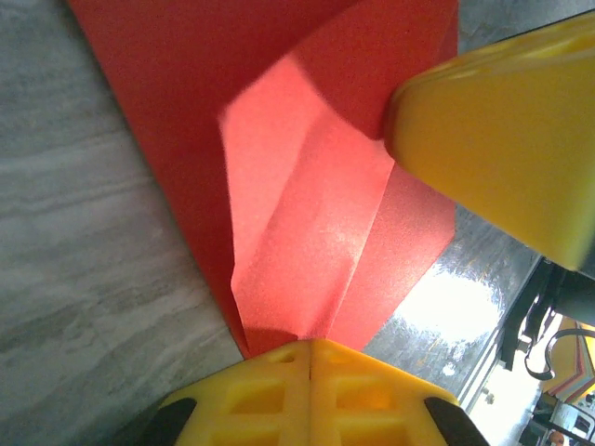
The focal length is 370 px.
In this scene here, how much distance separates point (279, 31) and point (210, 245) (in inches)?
1.50

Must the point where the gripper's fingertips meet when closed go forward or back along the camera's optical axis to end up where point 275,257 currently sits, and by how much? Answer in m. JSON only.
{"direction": "back", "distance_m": 0.019}

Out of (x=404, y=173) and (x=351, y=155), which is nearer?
(x=351, y=155)

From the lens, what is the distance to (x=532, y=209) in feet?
0.197

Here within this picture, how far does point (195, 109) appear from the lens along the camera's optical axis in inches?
2.13

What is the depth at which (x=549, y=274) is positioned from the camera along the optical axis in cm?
32.0

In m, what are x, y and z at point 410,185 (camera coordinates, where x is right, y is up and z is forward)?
(0.032, 0.011, 0.107)

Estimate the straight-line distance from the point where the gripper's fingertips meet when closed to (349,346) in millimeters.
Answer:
20

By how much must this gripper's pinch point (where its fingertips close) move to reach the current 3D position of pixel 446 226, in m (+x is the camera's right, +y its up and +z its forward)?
(0.053, 0.034, 0.045)

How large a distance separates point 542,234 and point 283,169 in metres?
0.046

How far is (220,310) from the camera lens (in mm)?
70

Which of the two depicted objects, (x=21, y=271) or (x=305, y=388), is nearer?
(x=21, y=271)

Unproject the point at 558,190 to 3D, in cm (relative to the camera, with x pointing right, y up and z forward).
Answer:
(4.0, 0.5, 5.7)

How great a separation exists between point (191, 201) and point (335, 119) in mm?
35

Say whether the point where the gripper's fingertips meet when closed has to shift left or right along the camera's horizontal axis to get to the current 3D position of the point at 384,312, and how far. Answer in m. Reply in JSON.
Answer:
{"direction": "right", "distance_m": 0.026}

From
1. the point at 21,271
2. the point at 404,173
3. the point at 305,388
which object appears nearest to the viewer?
the point at 21,271

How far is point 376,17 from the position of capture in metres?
0.076

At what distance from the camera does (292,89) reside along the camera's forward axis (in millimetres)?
66

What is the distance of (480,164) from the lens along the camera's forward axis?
0.064m

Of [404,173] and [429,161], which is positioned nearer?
[429,161]

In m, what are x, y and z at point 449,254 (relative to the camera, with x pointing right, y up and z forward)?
(0.061, -0.013, 0.151)

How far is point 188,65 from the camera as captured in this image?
0.052 meters

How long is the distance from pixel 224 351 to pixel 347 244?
0.038m

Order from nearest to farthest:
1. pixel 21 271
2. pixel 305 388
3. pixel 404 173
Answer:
pixel 21 271, pixel 305 388, pixel 404 173

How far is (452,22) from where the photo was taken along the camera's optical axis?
0.099 metres

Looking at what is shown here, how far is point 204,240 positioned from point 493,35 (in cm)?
12.2
